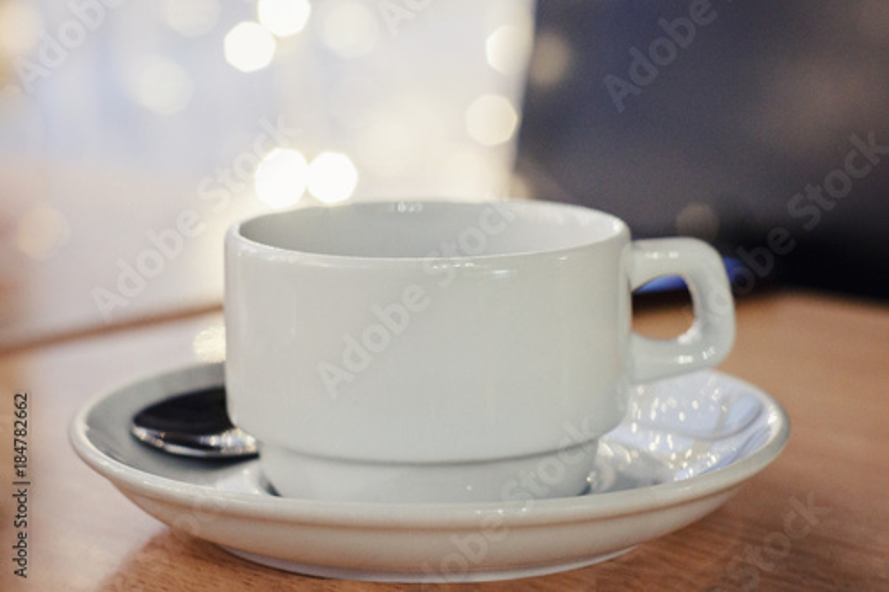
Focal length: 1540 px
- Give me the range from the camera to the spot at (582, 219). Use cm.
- Somewhere near 38.0cm.
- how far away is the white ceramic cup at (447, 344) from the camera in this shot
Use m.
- The camera is 0.322m from the white ceramic cup at (447, 344).
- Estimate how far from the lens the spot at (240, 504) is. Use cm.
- Looks like 30.2cm.
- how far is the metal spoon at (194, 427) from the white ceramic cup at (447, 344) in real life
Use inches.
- Just about 4.1in.
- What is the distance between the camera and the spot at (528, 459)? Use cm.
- I'd estimate 33.2cm.
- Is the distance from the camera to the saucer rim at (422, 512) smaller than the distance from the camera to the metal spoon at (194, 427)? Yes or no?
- yes
